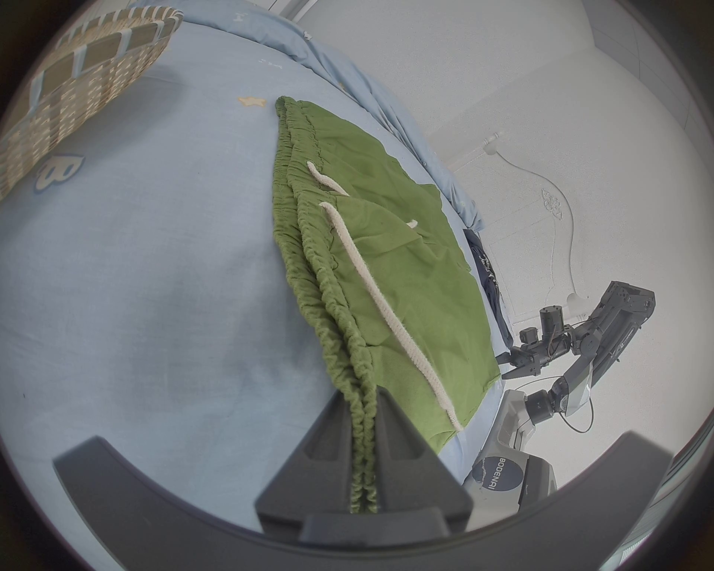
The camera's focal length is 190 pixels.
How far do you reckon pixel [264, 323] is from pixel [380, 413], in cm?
7.4
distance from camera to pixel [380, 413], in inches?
2.6
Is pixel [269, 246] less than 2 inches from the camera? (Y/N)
N.
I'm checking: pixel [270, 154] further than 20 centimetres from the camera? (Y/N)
N.
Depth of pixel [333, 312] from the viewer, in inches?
3.6
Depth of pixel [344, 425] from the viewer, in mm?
60
